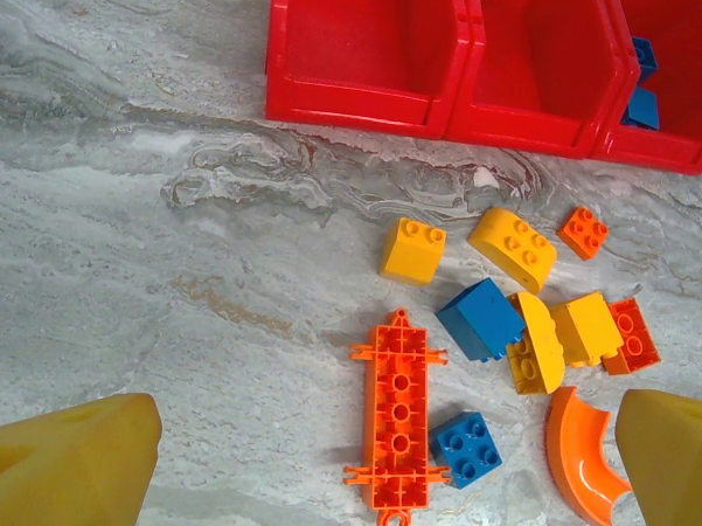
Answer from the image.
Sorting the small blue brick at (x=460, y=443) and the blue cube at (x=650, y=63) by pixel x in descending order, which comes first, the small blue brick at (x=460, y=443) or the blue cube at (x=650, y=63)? the blue cube
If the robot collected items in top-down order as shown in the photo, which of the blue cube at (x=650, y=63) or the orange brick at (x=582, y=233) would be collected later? the orange brick
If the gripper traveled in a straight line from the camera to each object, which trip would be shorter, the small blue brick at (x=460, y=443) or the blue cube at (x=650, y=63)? the small blue brick
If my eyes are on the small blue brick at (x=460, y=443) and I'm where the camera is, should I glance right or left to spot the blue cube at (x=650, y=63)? right
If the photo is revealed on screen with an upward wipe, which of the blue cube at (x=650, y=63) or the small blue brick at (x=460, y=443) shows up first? the small blue brick
